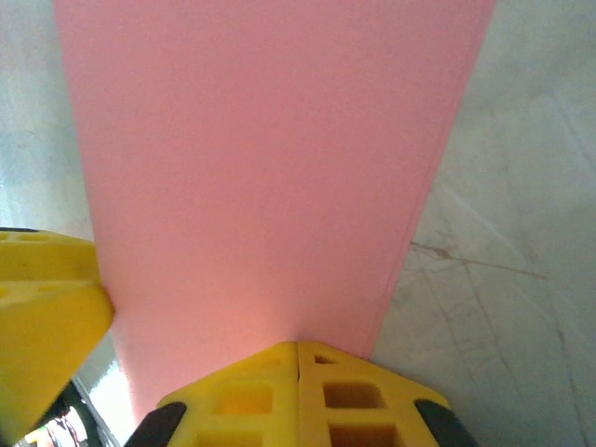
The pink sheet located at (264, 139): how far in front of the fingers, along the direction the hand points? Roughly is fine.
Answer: 1 centimeter
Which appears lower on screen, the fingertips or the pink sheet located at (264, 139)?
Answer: The fingertips
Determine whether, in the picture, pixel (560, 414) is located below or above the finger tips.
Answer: Below
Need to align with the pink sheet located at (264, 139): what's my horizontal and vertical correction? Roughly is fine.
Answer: Left by 1 centimeter, up by 5 centimeters
